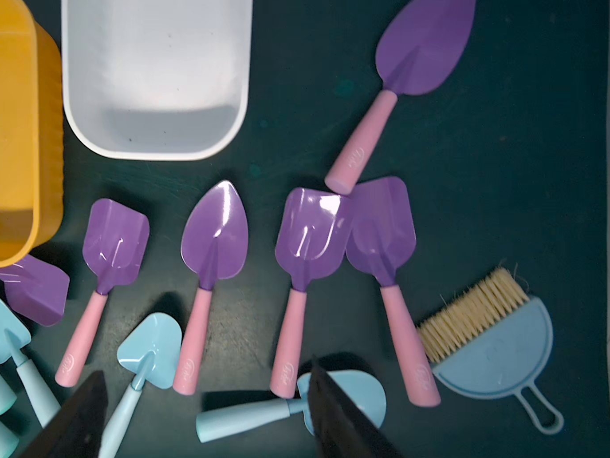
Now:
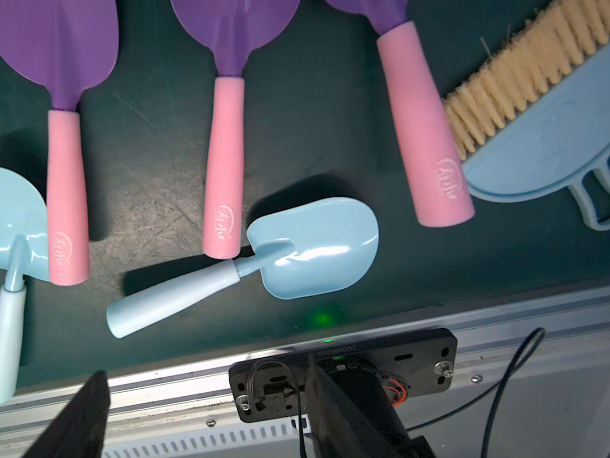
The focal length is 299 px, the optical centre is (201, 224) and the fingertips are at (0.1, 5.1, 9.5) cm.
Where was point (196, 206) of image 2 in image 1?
[266, 355]
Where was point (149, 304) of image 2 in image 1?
[225, 420]
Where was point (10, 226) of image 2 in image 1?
[154, 346]
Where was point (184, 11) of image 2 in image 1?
[280, 256]
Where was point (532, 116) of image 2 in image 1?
[477, 344]
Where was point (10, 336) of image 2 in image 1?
[123, 423]
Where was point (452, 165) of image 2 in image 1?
[424, 368]
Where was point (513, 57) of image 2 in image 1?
[458, 309]
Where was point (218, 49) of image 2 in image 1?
[294, 276]
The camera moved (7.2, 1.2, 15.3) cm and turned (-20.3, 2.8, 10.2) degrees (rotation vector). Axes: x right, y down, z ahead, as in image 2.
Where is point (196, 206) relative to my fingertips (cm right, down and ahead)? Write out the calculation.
Same point in image 1: (266, 355)
Lens distortion: small
Without the rotation = (266, 355) rotated by (20.3, -2.8, -10.2) degrees = (258, 231)
Shift in x = 258 − 196 = 62 px
Pixels from centre = 258 − 201 = 57 px
Depth = (focal length × move right − pixels from centre × move ahead) ÷ shift = (299 × 7.2 − 57 × 15.3) ÷ 62 = (2152.8 − 872.1) ÷ 62 = 1280.7 ÷ 62 = 20.7 cm
Right of the camera = (x − centre x) × depth ÷ focal length = (196 − 201) × 20.7 ÷ 299 = -0.3 cm
Down from the camera = (y − centre y) × depth ÷ focal length = (206 − 224) × 20.7 ÷ 299 = -1.2 cm
Offset = (right, down, depth) − fingertips = (-0.3, -1.2, 20.7) − (0.1, 5.1, 9.5) = (-0.4, -6.3, 11.2) cm
Between the fingers? no
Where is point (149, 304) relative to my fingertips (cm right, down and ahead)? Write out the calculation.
Same point in image 1: (225, 420)
Lens distortion: small
Without the rotation = (225, 420) rotated by (20.3, -2.8, -10.2) degrees = (229, 288)
Shift in x = 229 − 149 = 80 px
Pixels from centre = 229 − 201 = 28 px
Depth = (focal length × move right − pixels from centre × move ahead) ÷ shift = (299 × 7.2 − 28 × 15.3) ÷ 80 = (2152.8 − 428.4) ÷ 80 = 1724.4 ÷ 80 = 21.6 cm
Right of the camera ≈ -3.7 cm
Down from the camera ≈ 5.4 cm
Offset = (right, down, depth) − fingertips = (-3.7, 5.4, 21.6) − (0.1, 5.1, 9.5) = (-3.8, 0.3, 12.1) cm
Between the fingers? no
